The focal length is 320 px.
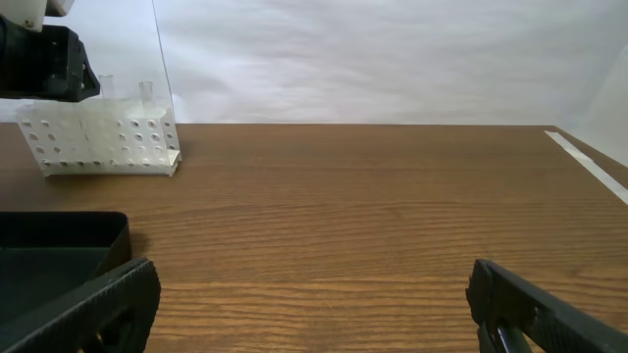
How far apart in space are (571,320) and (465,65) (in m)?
0.628

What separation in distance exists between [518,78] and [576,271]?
0.426 metres

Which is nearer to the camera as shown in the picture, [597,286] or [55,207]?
[597,286]

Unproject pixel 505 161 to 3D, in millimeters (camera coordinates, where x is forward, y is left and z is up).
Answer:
(533, -321, 32)

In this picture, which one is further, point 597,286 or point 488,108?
point 488,108

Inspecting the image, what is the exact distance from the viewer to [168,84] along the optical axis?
574mm

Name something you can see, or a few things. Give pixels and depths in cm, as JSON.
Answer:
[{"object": "backdrop", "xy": [393, 59], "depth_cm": 58.0}]

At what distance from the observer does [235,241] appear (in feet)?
1.149

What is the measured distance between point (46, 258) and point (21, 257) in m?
0.025

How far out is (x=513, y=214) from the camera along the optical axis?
0.412 meters

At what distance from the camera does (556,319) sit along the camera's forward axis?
0.214 ft

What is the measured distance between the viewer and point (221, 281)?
0.997 ft

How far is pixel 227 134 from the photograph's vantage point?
0.579m

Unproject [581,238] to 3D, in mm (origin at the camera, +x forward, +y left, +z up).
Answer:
(376, -317, -70)

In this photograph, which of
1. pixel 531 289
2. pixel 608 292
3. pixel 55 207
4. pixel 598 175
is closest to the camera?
pixel 531 289

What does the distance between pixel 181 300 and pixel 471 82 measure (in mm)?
612

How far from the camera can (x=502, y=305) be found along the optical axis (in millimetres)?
80

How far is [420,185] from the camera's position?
18.07 inches
